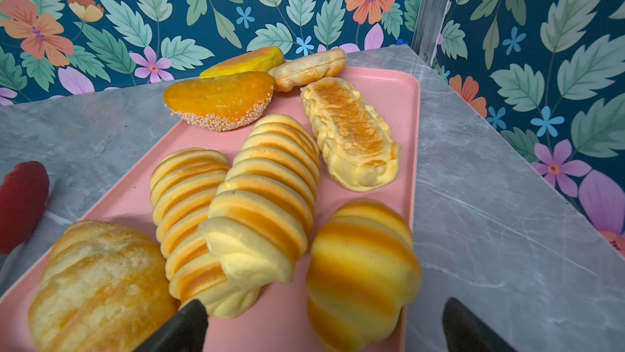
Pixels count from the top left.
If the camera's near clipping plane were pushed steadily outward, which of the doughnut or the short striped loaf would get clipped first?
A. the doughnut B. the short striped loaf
B. the short striped loaf
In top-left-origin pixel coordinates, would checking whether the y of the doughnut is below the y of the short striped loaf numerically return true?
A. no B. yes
B. yes
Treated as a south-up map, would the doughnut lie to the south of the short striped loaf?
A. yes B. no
A. yes
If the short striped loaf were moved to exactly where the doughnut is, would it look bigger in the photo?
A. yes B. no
B. no
